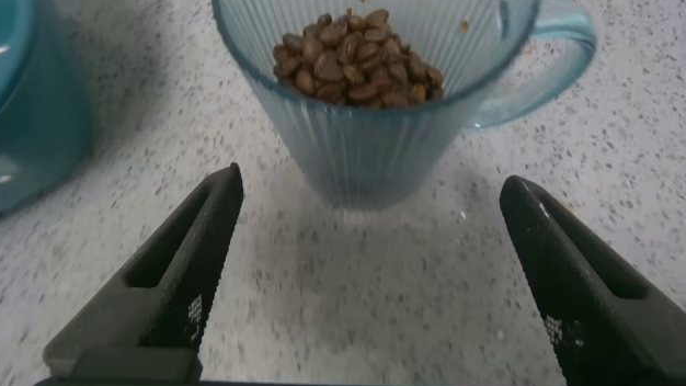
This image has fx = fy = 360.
the spot at (23, 279) camera range (centimetres): 17.5
distance from camera to the spot at (612, 31) (centimetres): 21.8
nearer the camera, the spot at (466, 186) or the spot at (166, 352): spot at (166, 352)
the spot at (672, 75) depth from viewpoint (centimetres): 20.7
the spot at (643, 288) depth value (centimetres): 7.7
depth of the spot at (501, 276) (centimetres): 17.1
